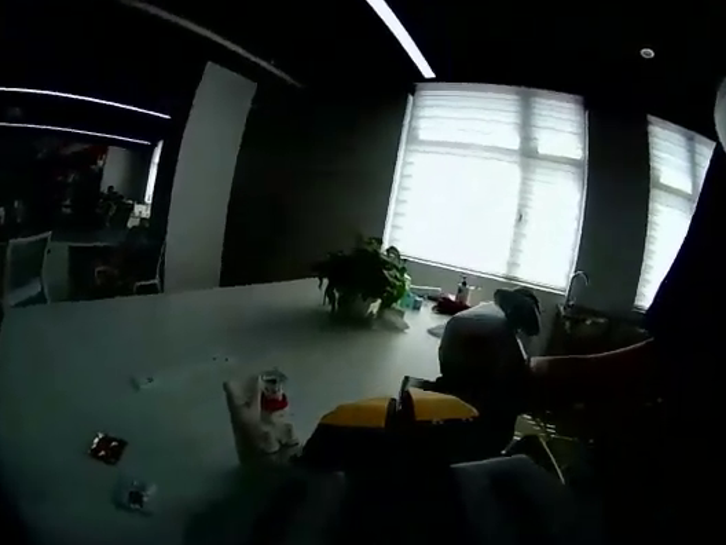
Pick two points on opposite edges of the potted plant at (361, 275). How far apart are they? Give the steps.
Physical size ~ 27.7 cm
Edges: (351, 250), (376, 309)
Apparent size = sqrt((376 - 351)**2 + (309 - 250)**2) = 64 px
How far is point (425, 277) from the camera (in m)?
2.61
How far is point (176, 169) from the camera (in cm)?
215.7
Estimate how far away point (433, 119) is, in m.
2.59
